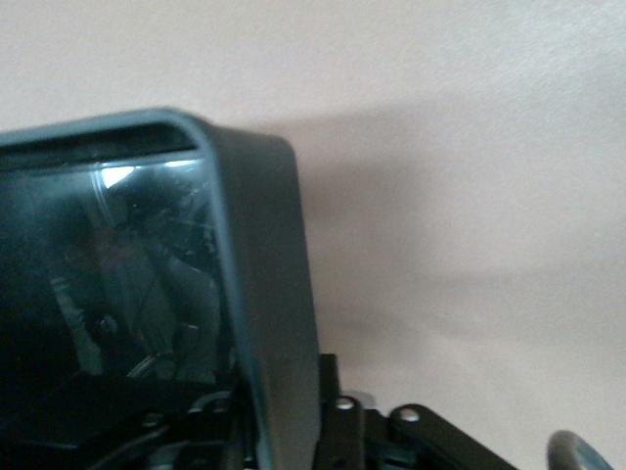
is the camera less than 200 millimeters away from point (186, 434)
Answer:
Yes.
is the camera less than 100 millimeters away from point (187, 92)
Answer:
No.
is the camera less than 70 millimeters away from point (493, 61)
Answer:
No.
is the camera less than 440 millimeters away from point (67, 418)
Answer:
Yes.
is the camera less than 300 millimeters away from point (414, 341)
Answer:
Yes.
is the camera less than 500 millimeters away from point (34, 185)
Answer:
Yes.
